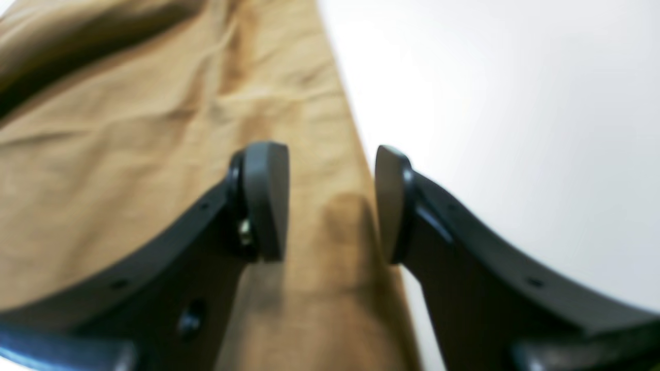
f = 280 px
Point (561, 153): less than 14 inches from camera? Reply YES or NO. YES
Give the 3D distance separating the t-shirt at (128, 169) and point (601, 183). ~9.4 inches
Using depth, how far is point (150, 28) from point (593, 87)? ~10.4 inches
